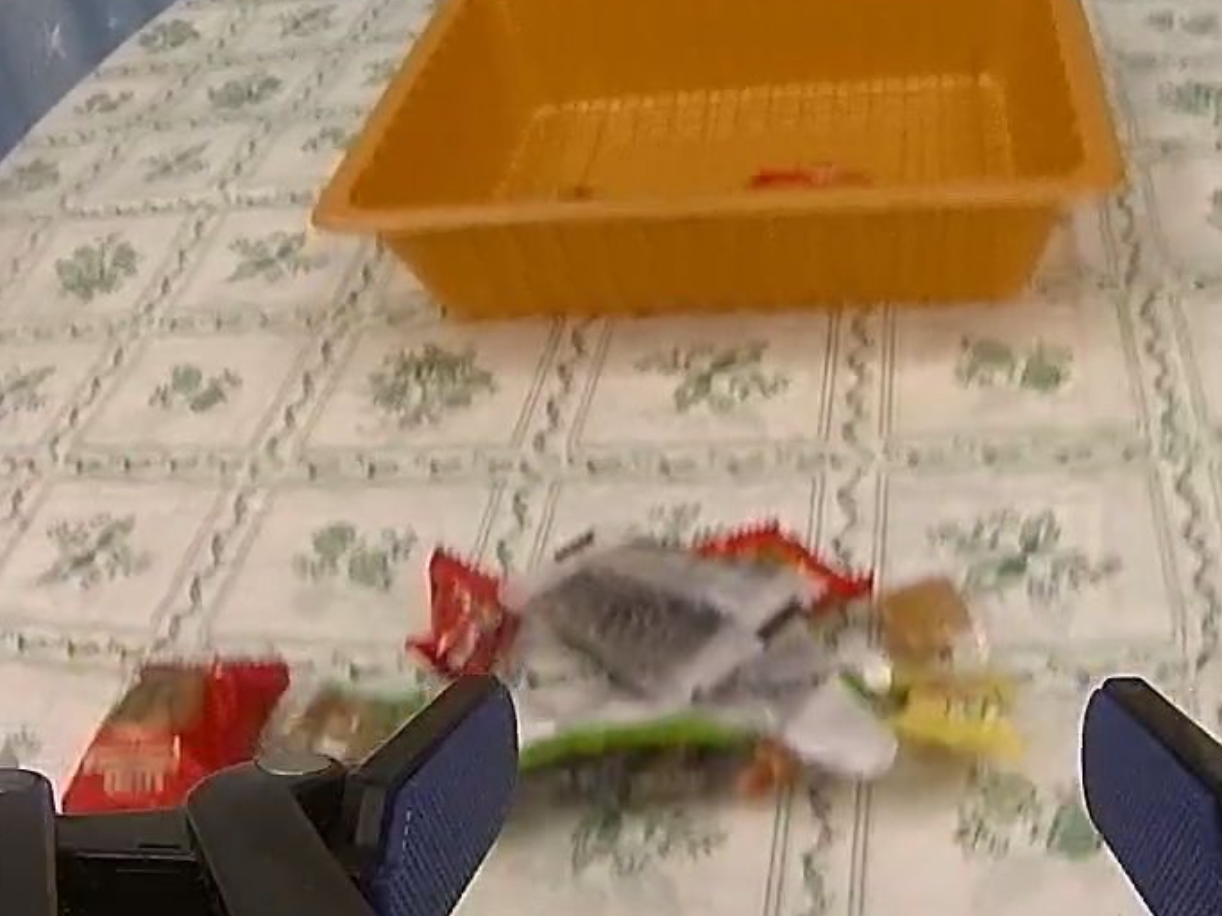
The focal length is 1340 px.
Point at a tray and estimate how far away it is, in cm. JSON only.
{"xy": [569, 142], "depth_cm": 58.1}
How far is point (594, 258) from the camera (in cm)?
45.2
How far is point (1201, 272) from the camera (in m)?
0.47
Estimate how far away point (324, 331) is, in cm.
49.7
